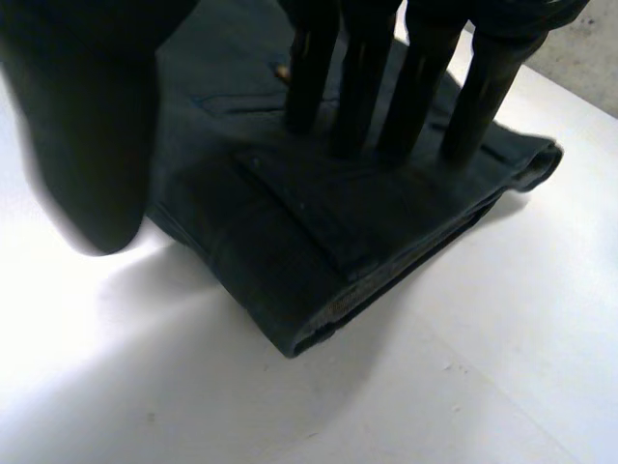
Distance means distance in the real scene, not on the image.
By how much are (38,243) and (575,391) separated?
8.87 inches

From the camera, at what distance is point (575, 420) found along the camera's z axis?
153mm

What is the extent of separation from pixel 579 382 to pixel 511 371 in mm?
36

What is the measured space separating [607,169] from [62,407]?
1.457 ft

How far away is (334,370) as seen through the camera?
0.446ft

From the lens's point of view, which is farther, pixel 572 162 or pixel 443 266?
pixel 572 162

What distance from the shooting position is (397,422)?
0.426 feet

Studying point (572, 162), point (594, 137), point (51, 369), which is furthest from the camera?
point (594, 137)

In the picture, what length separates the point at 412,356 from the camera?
0.149m

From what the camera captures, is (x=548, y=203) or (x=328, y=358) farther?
(x=548, y=203)

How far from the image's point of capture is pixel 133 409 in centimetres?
11.1

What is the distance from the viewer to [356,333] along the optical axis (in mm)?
148

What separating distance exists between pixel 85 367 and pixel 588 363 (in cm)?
20.9

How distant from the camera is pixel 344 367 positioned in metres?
0.138

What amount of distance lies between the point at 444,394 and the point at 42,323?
0.142 meters

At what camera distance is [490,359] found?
16.0cm

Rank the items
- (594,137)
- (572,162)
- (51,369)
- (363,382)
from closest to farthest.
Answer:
(51,369) < (363,382) < (572,162) < (594,137)

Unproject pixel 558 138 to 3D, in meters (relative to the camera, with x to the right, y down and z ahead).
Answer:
(0.245, -0.087, 0.365)

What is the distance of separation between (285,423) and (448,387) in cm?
6.6

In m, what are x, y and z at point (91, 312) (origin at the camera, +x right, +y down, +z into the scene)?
(-0.072, 0.028, 0.126)

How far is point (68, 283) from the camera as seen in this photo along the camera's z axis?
13.1cm

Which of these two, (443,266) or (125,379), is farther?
(443,266)

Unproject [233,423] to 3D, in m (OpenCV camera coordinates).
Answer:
(-0.022, 0.060, 0.116)
